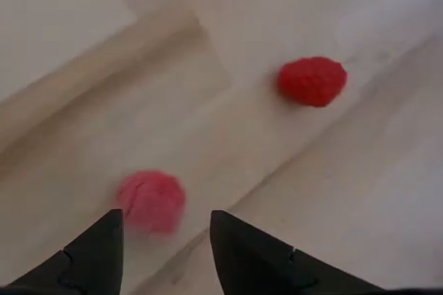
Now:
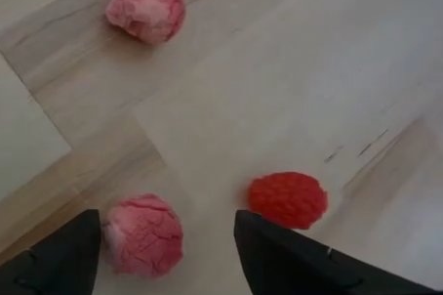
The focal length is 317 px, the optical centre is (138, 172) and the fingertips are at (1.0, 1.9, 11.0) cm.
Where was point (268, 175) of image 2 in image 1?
[297, 59]
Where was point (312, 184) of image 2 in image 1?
[335, 65]
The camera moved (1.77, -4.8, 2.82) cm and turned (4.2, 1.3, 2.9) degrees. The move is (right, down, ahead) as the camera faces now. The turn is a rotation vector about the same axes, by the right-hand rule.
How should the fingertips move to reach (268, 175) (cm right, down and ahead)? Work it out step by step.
Match in image 1: (297, 59)
Lens distortion: small
Corrected for the turn = (297, 59) rotated by (-4.2, -1.3, -2.9) degrees = (279, 78)
Shift in y = 78 - 175 = -97 px
Pixels from centre = 78 - 172 = -94 px
Depth = (focal length * move down - pixels from centre * move ahead) / shift = (317 * (-4.8) - (-94) * 2.82) / (-97) = (-1521.6 - (-265.08)) / (-97) = -1256.52 / (-97) = 13.0 cm
Right of the camera = (x - centre x) * depth / focal length = (268 - 138) * 13.0 / 317 = 5.3 cm
Down from the camera = (y - centre y) * depth / focal length = (175 - 172) * 13.0 / 317 = 0.1 cm
Offset = (right, down, depth) - fingertips = (5.3, 0.1, 13.0) - (1.0, 1.9, 11.0) = (4.3, -1.8, 2.0) cm
Between the fingers? no
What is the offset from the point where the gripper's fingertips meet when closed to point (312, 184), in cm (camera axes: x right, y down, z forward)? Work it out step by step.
Match in image 1: (335, 65)
Lens distortion: small
Corrected for the turn = (335, 65) rotated by (-4.2, -1.3, -2.9) degrees = (316, 82)
Shift in y = 82 - 184 = -102 px
Pixels from centre = 82 - 172 = -90 px
Depth = (focal length * move down - pixels from centre * move ahead) / shift = (317 * (-4.8) - (-90) * 2.82) / (-102) = (-1521.6 - (-253.8)) / (-102) = -1267.8 / (-102) = 12.4 cm
Right of the camera = (x - centre x) * depth / focal length = (312 - 138) * 12.4 / 317 = 6.8 cm
Down from the camera = (y - centre y) * depth / focal length = (184 - 172) * 12.4 / 317 = 0.5 cm
Offset = (right, down, depth) - fingertips = (6.8, 0.5, 12.4) - (1.0, 1.9, 11.0) = (5.8, -1.4, 1.4) cm
Between the fingers? no
